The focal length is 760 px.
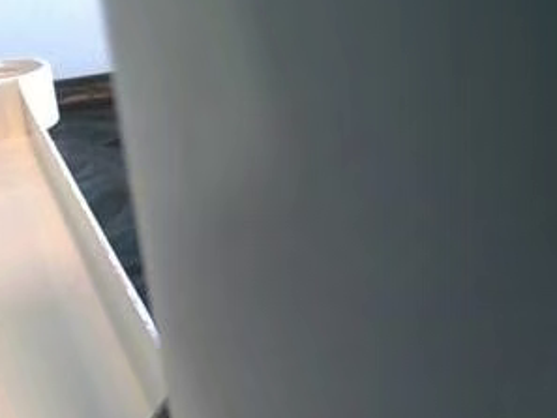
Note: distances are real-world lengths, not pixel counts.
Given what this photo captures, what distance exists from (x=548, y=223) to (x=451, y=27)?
0.013m

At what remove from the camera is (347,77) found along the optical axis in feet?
0.156

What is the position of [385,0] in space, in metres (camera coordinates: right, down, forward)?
(0.006, -0.012, 0.045)

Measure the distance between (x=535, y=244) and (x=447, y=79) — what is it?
0.43 inches

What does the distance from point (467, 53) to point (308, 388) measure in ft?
0.082

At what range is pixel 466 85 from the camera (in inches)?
1.70

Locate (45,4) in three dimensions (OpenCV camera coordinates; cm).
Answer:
(-13.2, -11.6, 46.3)

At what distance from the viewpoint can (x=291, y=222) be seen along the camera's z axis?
5.2 centimetres

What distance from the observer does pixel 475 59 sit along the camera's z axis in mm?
43

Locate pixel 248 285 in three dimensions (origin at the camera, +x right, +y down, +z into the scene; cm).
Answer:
(-0.2, 0.6, 5.5)

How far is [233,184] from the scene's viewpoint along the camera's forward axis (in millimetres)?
53

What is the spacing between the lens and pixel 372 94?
0.153 ft

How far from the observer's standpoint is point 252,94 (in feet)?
0.168

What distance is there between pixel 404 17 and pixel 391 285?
0.016 metres

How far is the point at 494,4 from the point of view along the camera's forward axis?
0.042 metres

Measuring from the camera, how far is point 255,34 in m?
0.050
